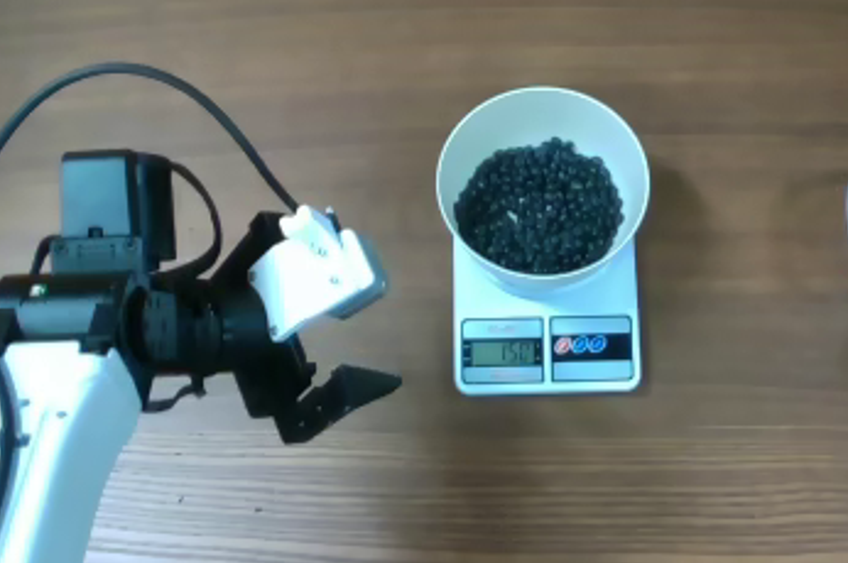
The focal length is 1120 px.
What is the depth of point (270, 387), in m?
0.692
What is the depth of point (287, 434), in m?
0.717
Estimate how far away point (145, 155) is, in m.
0.627
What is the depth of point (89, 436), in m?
0.510
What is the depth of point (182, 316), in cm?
64.0
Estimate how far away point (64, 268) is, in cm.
60.3
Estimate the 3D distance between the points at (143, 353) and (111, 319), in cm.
3.5
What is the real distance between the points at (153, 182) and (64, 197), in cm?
4.9
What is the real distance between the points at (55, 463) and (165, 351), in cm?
11.6
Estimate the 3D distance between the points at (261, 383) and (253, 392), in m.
0.011
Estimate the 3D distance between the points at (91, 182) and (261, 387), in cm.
16.4
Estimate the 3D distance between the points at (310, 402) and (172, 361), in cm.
9.2
